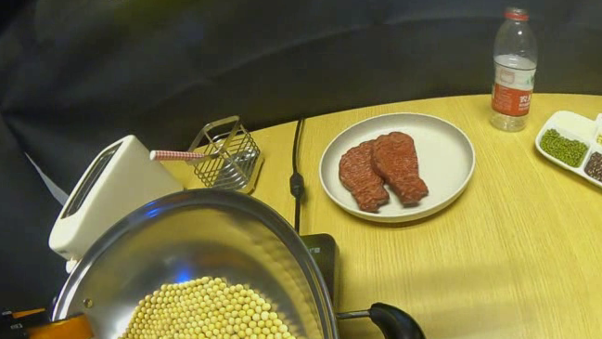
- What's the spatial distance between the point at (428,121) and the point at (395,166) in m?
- I get 0.119m.
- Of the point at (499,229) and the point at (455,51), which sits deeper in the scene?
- Probably the point at (455,51).
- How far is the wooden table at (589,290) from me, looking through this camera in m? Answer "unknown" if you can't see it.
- Depth: 0.168m.
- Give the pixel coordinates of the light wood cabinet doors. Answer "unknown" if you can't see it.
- unknown
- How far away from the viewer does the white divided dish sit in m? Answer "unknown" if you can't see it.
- 0.278m.
